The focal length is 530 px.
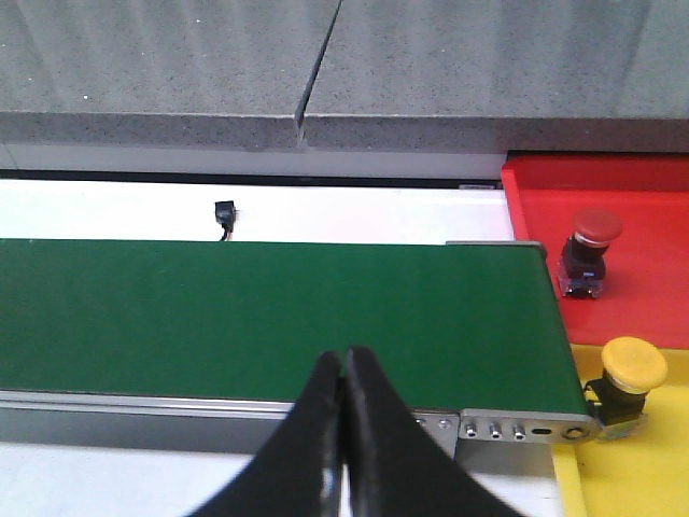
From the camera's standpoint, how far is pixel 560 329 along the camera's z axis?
366mm

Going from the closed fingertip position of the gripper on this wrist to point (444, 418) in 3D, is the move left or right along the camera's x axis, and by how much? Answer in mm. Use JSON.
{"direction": "right", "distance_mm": 60}

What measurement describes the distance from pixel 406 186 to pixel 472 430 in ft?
1.109

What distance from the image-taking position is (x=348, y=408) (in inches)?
3.55

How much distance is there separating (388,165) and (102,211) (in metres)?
0.327

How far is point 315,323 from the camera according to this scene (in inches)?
14.86

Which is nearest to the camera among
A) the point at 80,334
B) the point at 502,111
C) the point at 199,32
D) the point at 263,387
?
the point at 263,387

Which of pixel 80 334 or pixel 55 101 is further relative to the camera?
pixel 55 101

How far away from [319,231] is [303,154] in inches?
3.80

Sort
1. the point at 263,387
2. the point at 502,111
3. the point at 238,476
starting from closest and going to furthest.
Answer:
1. the point at 238,476
2. the point at 263,387
3. the point at 502,111

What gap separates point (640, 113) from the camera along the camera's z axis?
51.7 centimetres

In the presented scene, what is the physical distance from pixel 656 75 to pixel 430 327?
41.7cm

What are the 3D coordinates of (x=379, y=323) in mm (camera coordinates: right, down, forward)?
(27, 55, 375)

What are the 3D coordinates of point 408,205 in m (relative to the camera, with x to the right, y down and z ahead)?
(0.074, -0.045, 0.585)

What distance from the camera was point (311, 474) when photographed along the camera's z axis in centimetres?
6.9

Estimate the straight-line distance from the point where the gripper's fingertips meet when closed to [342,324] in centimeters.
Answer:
26.0

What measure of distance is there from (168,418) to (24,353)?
0.377 ft

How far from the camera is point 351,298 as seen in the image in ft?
1.289

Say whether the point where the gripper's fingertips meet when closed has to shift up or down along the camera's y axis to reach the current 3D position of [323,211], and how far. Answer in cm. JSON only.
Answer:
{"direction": "up", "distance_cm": 7.0}

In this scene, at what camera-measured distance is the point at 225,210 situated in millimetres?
573

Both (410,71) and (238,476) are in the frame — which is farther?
(410,71)

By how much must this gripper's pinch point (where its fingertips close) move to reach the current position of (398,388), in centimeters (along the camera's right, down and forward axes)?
(3.3, 5.8, 22.0)

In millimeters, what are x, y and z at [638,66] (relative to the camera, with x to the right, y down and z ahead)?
(330, -199, 592)

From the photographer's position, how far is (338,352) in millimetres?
357

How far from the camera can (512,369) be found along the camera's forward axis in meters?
0.342

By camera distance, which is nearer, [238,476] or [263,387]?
[238,476]

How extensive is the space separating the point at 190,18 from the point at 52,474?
2.092 ft
